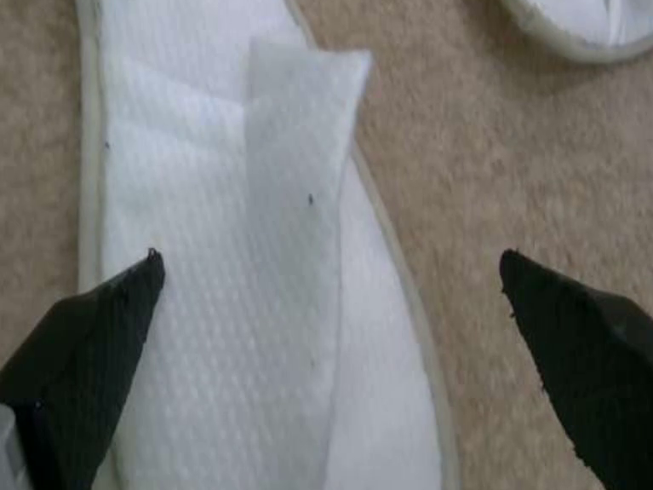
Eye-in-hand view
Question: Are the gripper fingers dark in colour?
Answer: Yes, both gripper fingers are dark.

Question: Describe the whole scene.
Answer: A white fabric slipper with a pale edge lies on a beige carpet, with a textured white flap across its top. Part of another white item, probably the matching slipper, shows at the top right. Two dark gripper fingers reach in from the left and right sides.

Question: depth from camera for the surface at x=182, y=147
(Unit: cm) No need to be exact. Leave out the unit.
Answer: 14

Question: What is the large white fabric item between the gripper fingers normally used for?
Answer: It looks like a slipper, which is worn on the foot, usually indoors.

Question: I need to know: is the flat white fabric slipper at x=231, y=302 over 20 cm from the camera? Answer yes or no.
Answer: no

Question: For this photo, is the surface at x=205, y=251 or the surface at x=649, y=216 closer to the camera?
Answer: surface at x=205, y=251

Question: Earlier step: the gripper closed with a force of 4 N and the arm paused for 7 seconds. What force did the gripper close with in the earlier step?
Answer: 4 N

